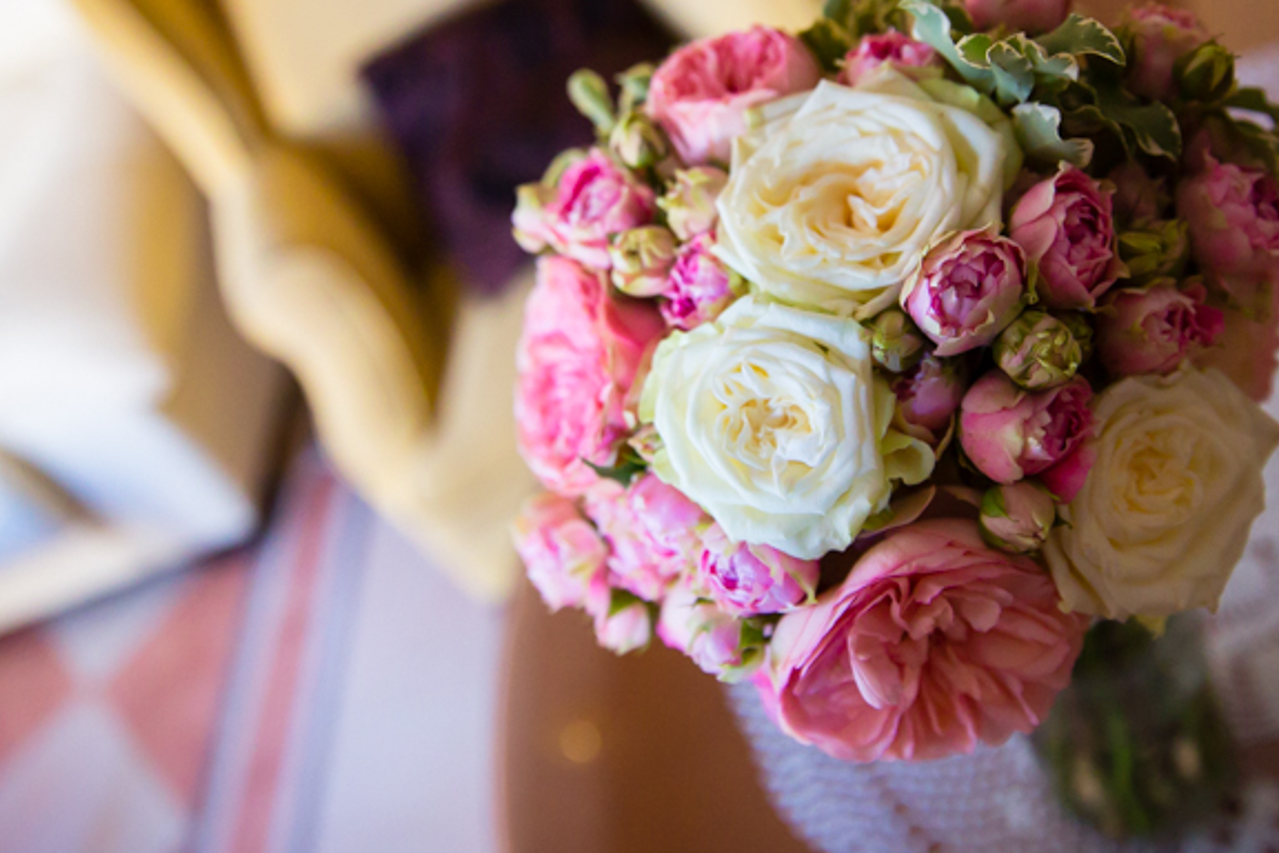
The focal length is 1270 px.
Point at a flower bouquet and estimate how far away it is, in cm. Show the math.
Pixel: (920, 367)
Opposite edges: (827, 1), (1093, 820)
Size in pixels = √((1093 − 827)² + (820 − 1)²) = 861 px
Actual size ≈ 24.0 cm
Depth = focal length × actual size / size in pixels = 1270 × 24.0 / 861 = 35.4 cm
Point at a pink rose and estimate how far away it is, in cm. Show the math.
Pixel: (922, 649)
Opposite edges: (762, 694), (1082, 616)
Size in pixels = √((1082 − 762)² + (694 − 616)²) = 329 px
Actual size ≈ 9.1 cm
Depth = focal length × actual size / size in pixels = 1270 × 9.1 / 329 = 35.1 cm
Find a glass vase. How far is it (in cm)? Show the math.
Pixel: (1140, 731)
Opposite edges: (1135, 836), (1144, 627)
Size in pixels = √((1144 − 1135)² + (836 − 627)²) = 209 px
Actual size ≈ 7.6 cm
Depth = focal length × actual size / size in pixels = 1270 × 7.6 / 209 = 46.2 cm
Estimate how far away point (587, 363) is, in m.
0.378
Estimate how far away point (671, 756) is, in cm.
54.5
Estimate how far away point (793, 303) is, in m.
0.349
